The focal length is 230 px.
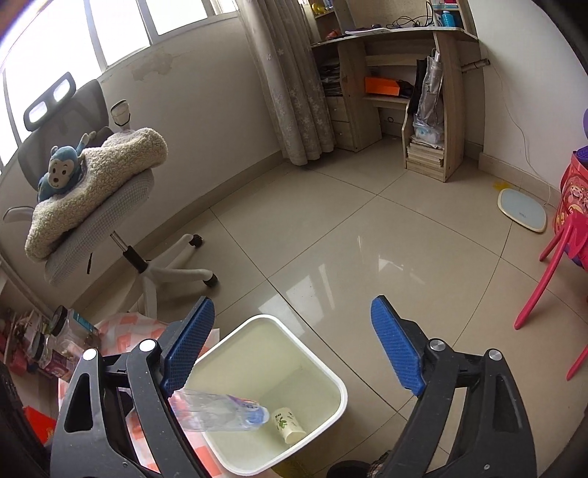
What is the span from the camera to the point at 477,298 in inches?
19.22

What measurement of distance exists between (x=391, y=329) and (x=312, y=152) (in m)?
1.28

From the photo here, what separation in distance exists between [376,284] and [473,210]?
548 mm

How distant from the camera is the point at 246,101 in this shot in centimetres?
115.3

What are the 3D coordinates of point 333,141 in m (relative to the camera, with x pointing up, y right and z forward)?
(0.603, 0.236, 1.272)

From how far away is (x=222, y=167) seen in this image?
1.28m

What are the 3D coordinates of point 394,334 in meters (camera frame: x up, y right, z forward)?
(-0.039, 0.042, 0.083)

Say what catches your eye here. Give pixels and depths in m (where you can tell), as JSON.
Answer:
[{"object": "curtain", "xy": [290, 92], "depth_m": 0.994}, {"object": "red stool", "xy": [545, 277]}, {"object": "tiled floor", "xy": [331, 239], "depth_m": 0.843}, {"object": "wooden desk", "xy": [404, 92], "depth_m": 0.940}, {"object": "bin", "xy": [331, 416]}, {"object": "office chair", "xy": [110, 206], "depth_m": 0.430}]

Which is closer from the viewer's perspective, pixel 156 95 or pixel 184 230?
pixel 156 95

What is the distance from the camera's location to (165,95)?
883 millimetres

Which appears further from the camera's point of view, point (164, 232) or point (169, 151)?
point (164, 232)

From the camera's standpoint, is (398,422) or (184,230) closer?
(398,422)

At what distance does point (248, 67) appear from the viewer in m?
1.04

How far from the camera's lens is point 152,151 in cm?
48.3

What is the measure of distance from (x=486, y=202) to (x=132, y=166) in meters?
1.28

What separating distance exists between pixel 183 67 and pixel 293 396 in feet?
4.89

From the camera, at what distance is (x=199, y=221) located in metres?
1.24

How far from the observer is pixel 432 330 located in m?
0.49
